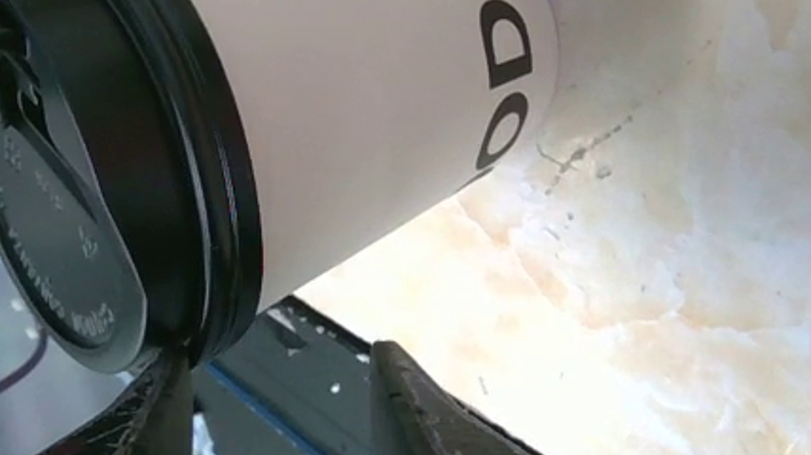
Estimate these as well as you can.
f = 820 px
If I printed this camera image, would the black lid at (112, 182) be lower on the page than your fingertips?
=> no
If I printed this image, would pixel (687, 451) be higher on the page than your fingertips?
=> no
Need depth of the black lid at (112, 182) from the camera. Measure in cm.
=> 12 cm
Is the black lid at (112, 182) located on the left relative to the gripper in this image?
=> yes
